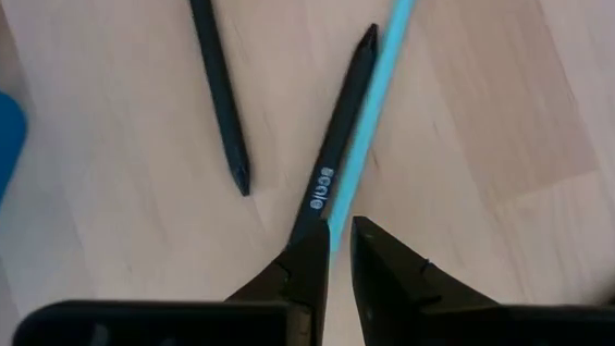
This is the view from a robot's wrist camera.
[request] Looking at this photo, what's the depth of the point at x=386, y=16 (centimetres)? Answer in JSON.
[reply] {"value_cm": 15.6}
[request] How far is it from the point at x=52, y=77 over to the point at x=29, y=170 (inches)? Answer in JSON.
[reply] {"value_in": 2.0}
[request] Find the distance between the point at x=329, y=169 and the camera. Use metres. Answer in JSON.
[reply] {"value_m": 0.153}
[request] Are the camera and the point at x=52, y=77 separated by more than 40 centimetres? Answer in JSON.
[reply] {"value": false}
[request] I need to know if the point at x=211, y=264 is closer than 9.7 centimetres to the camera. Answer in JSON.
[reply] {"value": false}
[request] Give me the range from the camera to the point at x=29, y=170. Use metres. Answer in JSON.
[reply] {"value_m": 0.185}
